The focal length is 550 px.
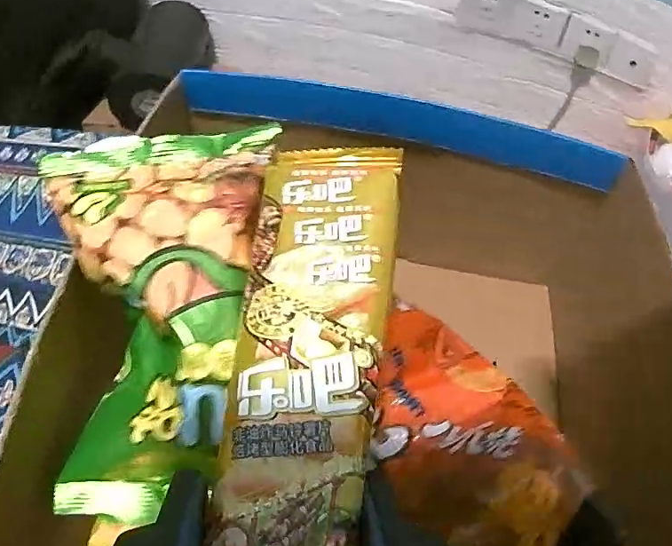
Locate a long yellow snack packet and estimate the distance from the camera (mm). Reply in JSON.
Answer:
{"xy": [305, 402], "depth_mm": 114}

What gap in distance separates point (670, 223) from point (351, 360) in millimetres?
788

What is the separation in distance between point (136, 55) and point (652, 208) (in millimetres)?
699

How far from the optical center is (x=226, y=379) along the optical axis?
5.02 inches

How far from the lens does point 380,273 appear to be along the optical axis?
13.8 cm

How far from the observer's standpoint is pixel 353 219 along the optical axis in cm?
14.9

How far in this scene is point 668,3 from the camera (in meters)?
0.657

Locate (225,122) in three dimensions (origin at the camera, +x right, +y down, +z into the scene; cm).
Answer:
(-5.2, -7.5, 25.7)

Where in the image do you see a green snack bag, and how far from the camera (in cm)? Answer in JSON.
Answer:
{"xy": [154, 296], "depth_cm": 13.7}

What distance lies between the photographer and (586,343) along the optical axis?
0.262m

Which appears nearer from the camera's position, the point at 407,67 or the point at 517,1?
the point at 517,1

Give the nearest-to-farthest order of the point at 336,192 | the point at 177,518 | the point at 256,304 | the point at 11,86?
1. the point at 177,518
2. the point at 256,304
3. the point at 336,192
4. the point at 11,86

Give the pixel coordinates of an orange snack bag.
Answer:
(474,446)

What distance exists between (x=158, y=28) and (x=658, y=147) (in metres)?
0.770

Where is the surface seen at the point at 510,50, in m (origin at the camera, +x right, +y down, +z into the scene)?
(0.287, -0.364, 0.800)

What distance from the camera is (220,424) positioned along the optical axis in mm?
124

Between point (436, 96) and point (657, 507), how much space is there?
831 millimetres

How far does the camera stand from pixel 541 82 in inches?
32.75

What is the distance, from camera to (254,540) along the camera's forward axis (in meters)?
0.093

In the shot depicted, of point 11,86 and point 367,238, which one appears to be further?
point 11,86

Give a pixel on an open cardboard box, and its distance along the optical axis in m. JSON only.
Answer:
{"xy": [671, 385], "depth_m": 0.183}
